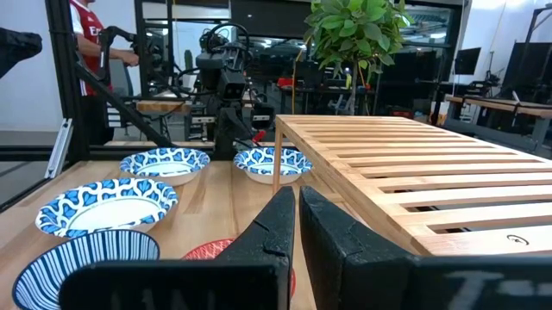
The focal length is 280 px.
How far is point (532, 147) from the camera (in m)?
2.675
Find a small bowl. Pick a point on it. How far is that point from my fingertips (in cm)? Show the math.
Where the fingertips would meet: pixel (303, 203), depth ≈ 10.9 cm
Small bowl: pixel (173, 164), depth ≈ 67.8 cm
Ahead = object depth - fingertip depth = 67.8 - 10.9 = 56.9 cm
Right of the fingertips ≈ -25.7 cm
Down from the fingertips ≈ 0.5 cm
Straight-line distance = √(ahead² + right² + down²) = √(56.9² + (-25.7)² + 0.5²) = 62.4 cm
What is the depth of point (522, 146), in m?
2.774
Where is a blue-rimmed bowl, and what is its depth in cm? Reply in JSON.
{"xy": [119, 203], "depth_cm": 48.3}
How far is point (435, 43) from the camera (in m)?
4.621
